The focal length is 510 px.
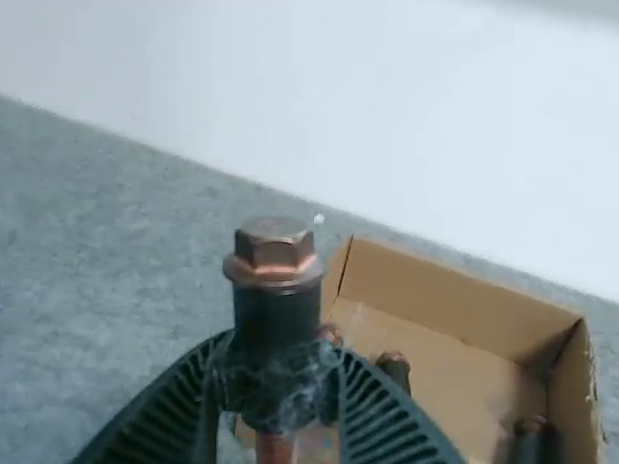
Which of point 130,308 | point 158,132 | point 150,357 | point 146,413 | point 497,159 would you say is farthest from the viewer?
point 158,132

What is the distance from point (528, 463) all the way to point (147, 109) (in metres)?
0.473

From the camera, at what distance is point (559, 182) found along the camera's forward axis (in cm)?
41.8

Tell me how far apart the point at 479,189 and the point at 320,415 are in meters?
0.374

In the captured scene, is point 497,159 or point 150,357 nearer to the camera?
point 150,357

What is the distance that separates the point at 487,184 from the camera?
0.441 metres

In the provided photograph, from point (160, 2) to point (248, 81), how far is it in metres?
0.111

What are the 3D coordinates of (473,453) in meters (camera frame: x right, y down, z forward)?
(0.085, 0.115, 0.264)

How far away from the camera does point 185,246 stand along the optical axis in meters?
0.398

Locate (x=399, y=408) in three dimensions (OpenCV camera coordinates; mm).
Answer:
(17, 33, 96)

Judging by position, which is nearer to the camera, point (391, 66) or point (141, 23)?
point (391, 66)

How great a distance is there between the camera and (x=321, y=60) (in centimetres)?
45.4

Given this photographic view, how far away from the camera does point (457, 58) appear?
412 mm

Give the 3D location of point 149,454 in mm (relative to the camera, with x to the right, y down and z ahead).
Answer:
(-27, 37, 85)

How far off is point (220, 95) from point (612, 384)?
0.406m

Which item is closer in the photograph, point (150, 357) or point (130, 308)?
point (150, 357)

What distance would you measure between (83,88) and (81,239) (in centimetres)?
25.9

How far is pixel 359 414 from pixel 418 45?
37.9 centimetres

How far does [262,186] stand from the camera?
52.0cm

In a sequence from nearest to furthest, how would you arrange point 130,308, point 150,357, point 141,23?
point 150,357 → point 130,308 → point 141,23

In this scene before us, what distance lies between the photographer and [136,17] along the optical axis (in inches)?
20.08

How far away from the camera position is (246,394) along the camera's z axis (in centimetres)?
10.3

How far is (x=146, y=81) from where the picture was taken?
53.4 centimetres
